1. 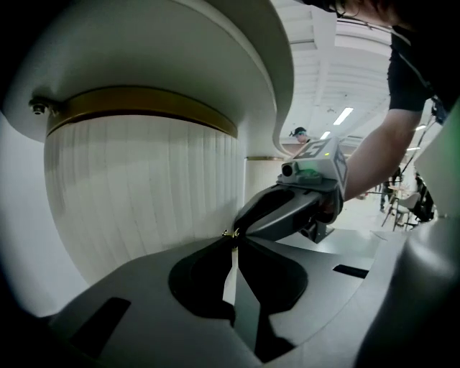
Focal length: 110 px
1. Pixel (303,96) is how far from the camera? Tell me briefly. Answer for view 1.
Measured from the camera, pixel (303,96) is 6.8 feet away.
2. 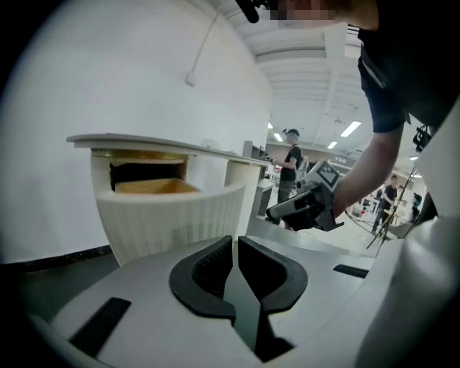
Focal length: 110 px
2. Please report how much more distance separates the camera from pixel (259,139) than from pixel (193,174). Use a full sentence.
Behind pixel (193,174), at a greater camera distance, sits pixel (259,139), by 3.1 feet.
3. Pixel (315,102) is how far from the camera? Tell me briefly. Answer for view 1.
The scene depth at pixel (315,102) is 6.8 feet.
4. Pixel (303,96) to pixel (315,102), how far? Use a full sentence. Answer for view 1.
The actual distance between pixel (303,96) and pixel (315,102) is close to 1.3 feet.
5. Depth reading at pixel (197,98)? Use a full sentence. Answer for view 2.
Seen from the camera, pixel (197,98) lies at a depth of 2.6 feet.
